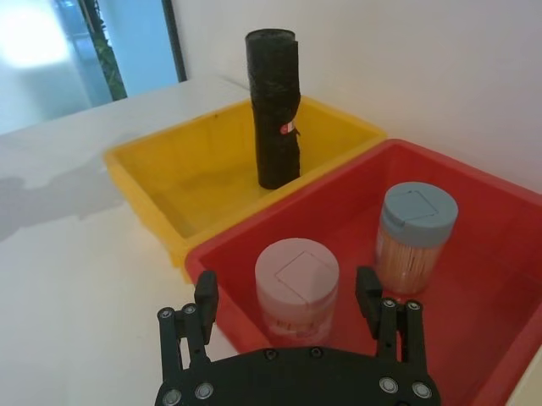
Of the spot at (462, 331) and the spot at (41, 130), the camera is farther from the spot at (41, 130).
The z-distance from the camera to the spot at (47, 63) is 200 cm.
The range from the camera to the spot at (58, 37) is 196 cm.
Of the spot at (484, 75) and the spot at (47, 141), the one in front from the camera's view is the spot at (484, 75).
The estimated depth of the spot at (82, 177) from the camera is 43 cm.
